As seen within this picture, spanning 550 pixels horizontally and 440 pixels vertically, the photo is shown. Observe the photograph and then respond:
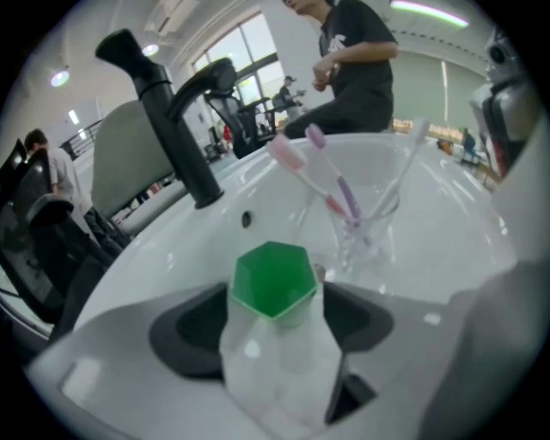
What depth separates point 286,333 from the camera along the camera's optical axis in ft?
0.417

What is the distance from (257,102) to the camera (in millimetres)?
679

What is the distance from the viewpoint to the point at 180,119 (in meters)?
0.097

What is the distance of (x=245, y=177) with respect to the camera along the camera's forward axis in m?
0.197

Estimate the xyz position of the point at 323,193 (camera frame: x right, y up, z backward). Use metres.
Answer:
(0.049, 0.028, -0.126)

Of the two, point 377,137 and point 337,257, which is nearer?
point 337,257

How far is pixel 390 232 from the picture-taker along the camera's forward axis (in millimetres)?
181

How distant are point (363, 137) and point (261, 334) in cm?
44.0

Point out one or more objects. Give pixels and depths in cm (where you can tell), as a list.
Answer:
- green cap (273,278)
- clear faceted bottle (276,362)
- black faucet (171,119): 9.1 cm

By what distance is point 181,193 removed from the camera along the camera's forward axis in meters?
0.539

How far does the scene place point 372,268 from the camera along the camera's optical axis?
0.154 meters

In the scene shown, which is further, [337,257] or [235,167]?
[235,167]

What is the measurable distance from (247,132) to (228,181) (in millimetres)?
982

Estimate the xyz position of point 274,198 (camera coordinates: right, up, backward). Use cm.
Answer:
(-0.2, 3.4, -19.7)

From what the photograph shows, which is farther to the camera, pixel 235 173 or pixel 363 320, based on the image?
pixel 235 173

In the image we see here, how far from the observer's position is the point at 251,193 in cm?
16.1

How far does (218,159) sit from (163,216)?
199.48 inches

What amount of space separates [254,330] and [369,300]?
152 mm
